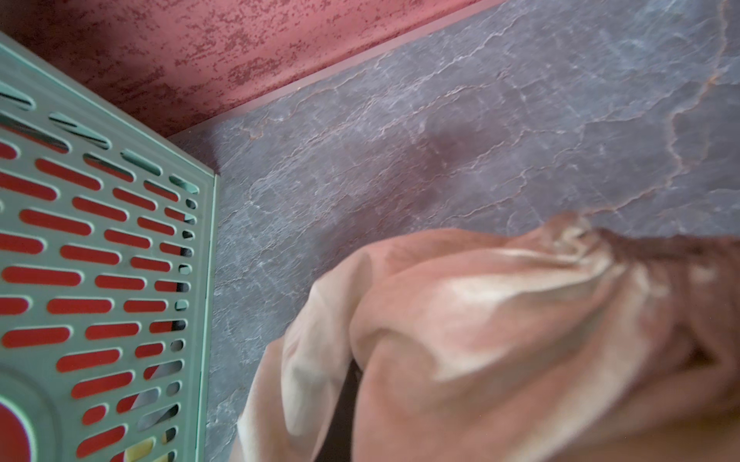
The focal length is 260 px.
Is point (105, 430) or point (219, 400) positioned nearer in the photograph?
point (105, 430)

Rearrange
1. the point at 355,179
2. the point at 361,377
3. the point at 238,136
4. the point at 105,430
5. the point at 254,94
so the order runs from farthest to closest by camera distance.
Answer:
the point at 254,94, the point at 238,136, the point at 355,179, the point at 105,430, the point at 361,377

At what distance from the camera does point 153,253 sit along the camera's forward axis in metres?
0.17

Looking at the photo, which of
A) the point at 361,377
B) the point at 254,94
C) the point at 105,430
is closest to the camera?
the point at 361,377

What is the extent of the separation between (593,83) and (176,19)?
0.32 metres

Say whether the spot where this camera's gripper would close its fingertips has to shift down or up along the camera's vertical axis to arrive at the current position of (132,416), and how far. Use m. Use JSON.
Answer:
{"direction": "down", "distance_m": 0.048}

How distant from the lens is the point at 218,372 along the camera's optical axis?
0.633ft

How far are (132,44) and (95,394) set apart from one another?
0.24 meters

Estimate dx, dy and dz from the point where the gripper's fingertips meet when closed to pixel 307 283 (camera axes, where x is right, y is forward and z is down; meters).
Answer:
(-0.044, 0.102, -0.010)

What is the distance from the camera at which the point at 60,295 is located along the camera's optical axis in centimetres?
12.3

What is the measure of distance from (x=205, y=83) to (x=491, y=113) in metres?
0.27

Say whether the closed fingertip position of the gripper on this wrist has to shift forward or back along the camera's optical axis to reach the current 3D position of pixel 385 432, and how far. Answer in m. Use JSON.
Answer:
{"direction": "back", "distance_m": 0.031}

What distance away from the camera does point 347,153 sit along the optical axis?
22.0 cm

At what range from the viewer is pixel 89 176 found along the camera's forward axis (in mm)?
142

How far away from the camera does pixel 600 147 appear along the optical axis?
0.591ft

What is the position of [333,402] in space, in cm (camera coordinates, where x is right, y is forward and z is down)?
(-1.1, 9.2, 5.8)

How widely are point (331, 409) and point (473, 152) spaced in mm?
182

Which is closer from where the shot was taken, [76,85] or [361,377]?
[361,377]

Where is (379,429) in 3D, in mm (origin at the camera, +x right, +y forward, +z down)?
(3, 65, 48)

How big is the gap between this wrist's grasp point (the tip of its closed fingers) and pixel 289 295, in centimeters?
11.8

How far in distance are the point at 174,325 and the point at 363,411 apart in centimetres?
17.9

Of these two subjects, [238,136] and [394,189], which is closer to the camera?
[394,189]

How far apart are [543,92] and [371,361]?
224mm

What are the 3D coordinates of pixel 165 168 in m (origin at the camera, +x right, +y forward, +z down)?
(-0.144, 0.187, -0.039)

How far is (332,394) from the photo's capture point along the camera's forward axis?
0.09m

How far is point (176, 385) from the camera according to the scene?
174 millimetres

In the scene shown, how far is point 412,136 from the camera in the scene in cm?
21.2
